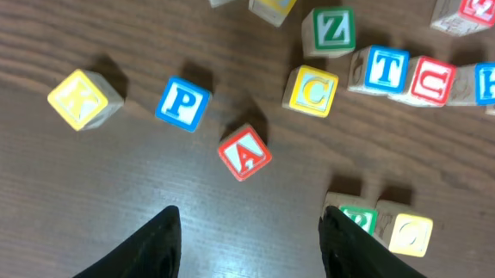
After rotating the picture a whole turn, is the yellow-faced cube at 404,229 on the left or right of the block at 86,101?

Right.

Tapping the yellow-faced cube at 404,229 on its left side as the camera sees it: will that move the yellow-faced cube at 404,229 away from the block at 86,101?

Yes.

